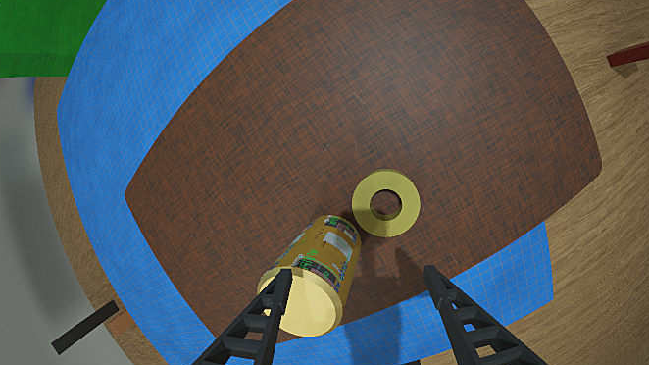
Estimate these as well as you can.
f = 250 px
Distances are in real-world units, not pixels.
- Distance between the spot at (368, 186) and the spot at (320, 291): 5 inches
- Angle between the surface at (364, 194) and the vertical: 90 deg
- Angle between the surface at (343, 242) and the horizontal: 90 deg
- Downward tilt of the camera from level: 72 deg
